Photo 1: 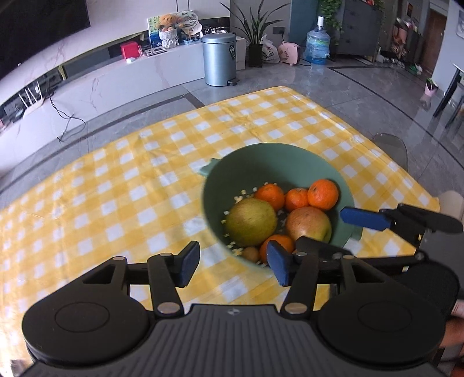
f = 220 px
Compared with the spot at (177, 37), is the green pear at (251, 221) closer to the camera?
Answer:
yes
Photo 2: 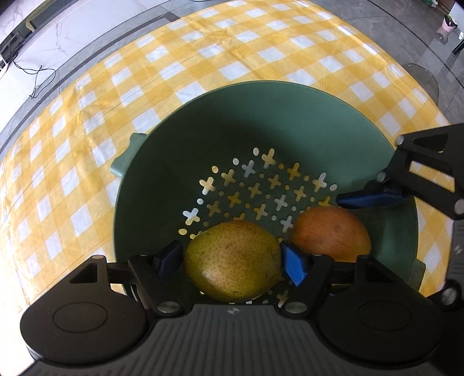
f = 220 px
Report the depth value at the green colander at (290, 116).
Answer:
approx. 15.9 centimeters
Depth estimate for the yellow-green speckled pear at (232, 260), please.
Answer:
approx. 12.2 centimeters
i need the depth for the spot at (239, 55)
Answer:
approx. 24.8 centimeters
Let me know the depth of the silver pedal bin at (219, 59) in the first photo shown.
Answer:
approx. 134.1 centimeters
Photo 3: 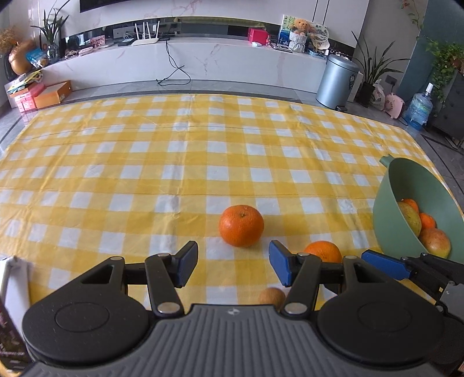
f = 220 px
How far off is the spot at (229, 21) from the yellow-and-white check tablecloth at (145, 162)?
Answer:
approx. 169.9 centimeters
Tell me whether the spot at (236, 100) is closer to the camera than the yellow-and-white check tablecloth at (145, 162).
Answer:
no
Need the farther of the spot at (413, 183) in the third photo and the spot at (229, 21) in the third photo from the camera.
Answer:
the spot at (229, 21) in the third photo
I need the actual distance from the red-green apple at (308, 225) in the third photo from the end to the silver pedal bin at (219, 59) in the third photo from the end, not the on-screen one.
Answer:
approx. 148.8 centimeters
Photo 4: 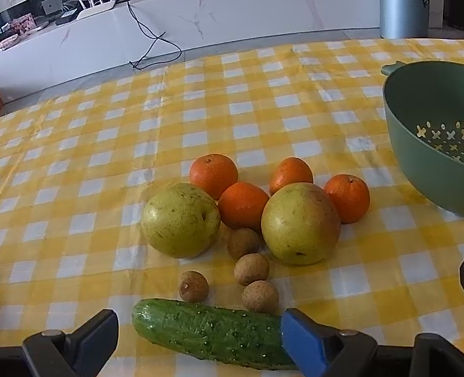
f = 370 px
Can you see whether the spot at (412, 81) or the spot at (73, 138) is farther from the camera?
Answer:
the spot at (73, 138)
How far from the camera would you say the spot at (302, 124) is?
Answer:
approx. 44.3 centimeters
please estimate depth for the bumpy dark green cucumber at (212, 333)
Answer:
approx. 22.8 centimeters
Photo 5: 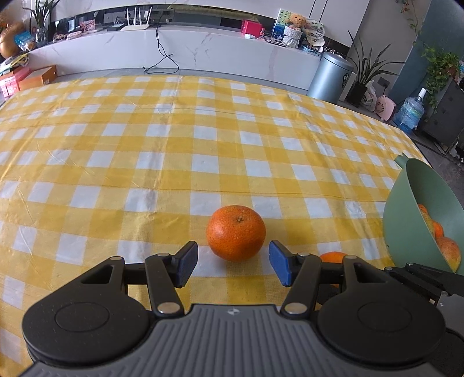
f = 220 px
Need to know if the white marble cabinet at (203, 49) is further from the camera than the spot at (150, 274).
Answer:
yes
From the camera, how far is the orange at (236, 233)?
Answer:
approx. 15.8 centimeters
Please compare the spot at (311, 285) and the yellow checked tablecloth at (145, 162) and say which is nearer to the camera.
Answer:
the spot at (311, 285)
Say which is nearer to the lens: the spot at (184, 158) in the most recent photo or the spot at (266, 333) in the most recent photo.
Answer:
the spot at (266, 333) in the most recent photo
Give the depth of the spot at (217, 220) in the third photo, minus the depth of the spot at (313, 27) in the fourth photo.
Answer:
-146.6 centimeters
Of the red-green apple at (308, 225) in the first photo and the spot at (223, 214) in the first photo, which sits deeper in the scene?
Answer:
the spot at (223, 214) in the first photo
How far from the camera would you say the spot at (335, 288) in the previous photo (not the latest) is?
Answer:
approx. 27.8 centimeters
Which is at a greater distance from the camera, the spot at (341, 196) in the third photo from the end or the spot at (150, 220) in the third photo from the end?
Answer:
the spot at (341, 196) in the third photo from the end
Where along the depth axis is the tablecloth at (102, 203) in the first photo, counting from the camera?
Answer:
approx. 35.3 centimeters
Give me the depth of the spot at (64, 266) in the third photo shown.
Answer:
approx. 18.5 centimeters
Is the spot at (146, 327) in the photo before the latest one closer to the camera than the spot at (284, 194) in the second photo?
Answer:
no
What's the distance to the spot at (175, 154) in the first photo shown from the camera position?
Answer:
approx. 42.9 centimeters
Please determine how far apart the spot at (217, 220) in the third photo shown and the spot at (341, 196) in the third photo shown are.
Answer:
approx. 19.2 centimeters
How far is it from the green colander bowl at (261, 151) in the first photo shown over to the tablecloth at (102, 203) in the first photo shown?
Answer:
approx. 30.2 centimeters
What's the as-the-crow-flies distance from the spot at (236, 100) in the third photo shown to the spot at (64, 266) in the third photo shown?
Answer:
approx. 44.9 centimeters
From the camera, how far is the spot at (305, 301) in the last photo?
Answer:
approx. 6.3 centimeters
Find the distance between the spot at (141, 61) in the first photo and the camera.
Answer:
approx. 125.1 centimeters
